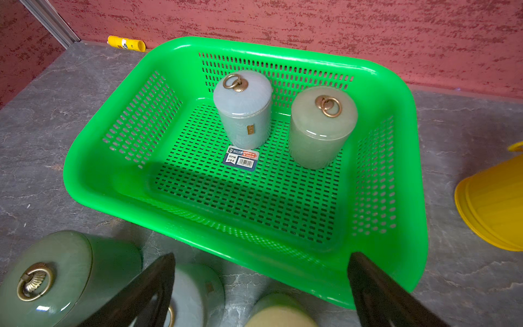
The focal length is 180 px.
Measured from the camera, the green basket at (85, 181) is 0.199 m away.
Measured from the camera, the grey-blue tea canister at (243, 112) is 0.231 m away.
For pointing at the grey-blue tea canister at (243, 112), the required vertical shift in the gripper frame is up.
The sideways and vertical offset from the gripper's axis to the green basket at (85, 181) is 0.189 m left and 0.020 m down.
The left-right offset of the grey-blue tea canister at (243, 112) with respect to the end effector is 0.020 m left.
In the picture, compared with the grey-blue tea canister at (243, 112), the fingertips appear lower.
